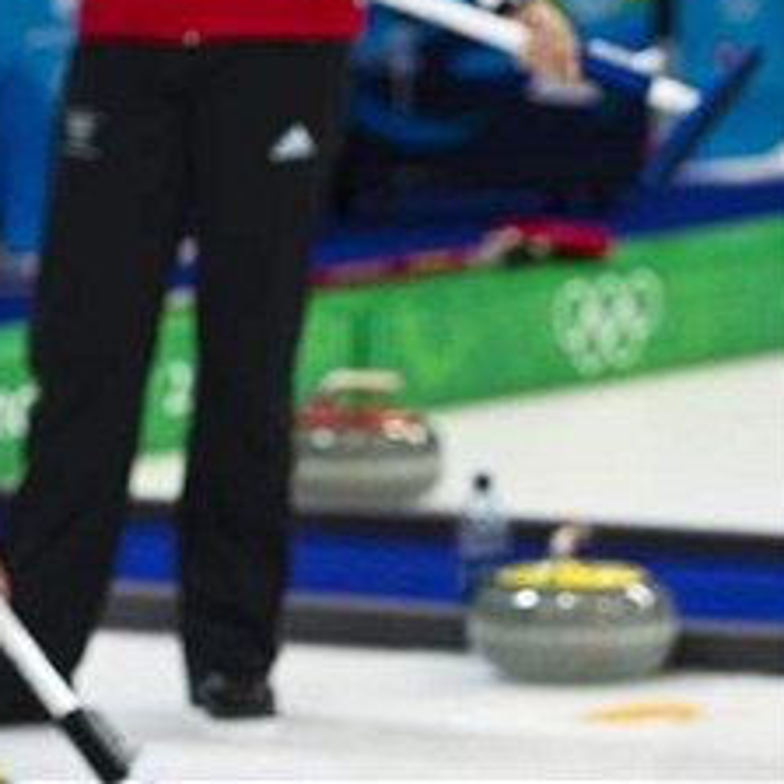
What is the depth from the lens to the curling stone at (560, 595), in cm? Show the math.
Edges: (466, 615), (679, 617)
Physical span across the view ≈ 27.9 cm
Apparent span = √((679 − 466)² + (617 − 615)²) = 213 px
Focal length ≈ 10320 px
Depth = focal length × physical span ÷ apparent span = 10320 × 27.9 ÷ 213 = 1351.8 cm
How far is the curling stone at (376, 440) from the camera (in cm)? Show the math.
Edges: (293, 439), (440, 439)
Physical span across the view ≈ 22.6 cm
Apparent span = 440 − 293 = 147 px
Depth = focal length × physical span ÷ apparent span = 10320 × 22.6 ÷ 147 = 1586.6 cm
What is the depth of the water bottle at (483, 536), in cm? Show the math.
Edges: (474, 474), (474, 596)
Physical span across the view ≈ 17.1 cm
Apparent span = 596 − 474 = 122 px
Depth = focal length × physical span ÷ apparent span = 10320 × 17.1 ÷ 122 = 1446.5 cm
